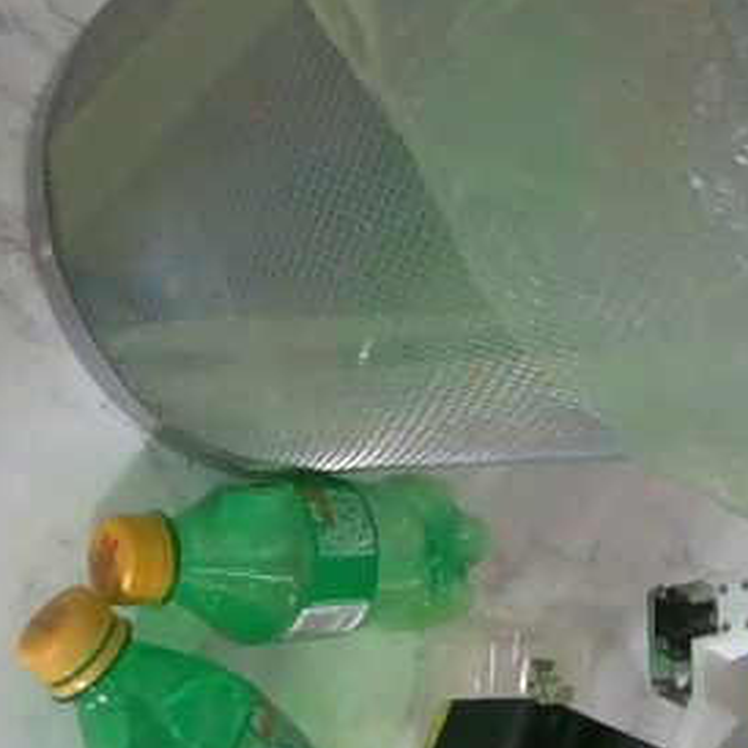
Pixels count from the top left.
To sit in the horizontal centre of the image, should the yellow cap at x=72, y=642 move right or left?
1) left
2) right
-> 2)
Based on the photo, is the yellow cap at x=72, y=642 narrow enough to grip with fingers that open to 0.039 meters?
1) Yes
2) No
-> 1)
